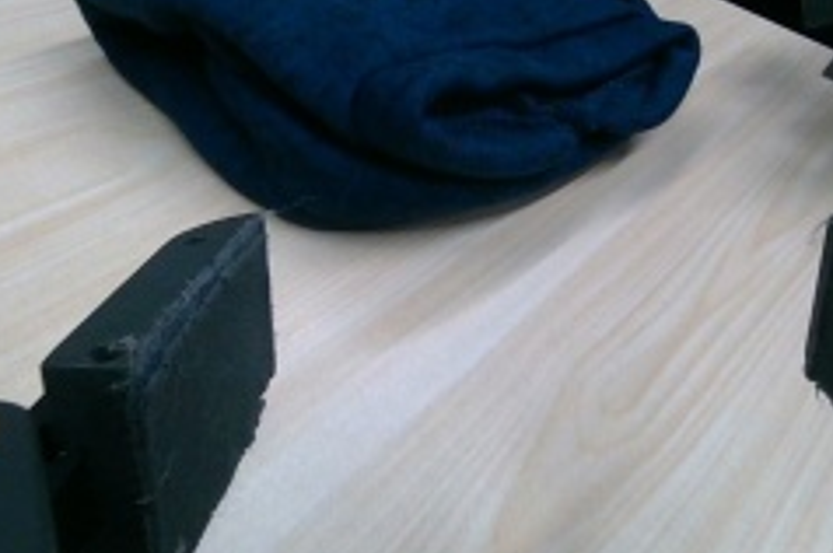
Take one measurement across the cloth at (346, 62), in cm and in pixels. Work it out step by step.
True size ≈ 19.8 cm
Opposite edges: (153, 99), (645, 6)
Size in the image = √((645 − 153)² + (99 − 6)²) = 501 px
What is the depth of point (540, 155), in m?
0.23
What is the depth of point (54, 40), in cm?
28.5
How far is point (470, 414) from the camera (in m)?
0.19
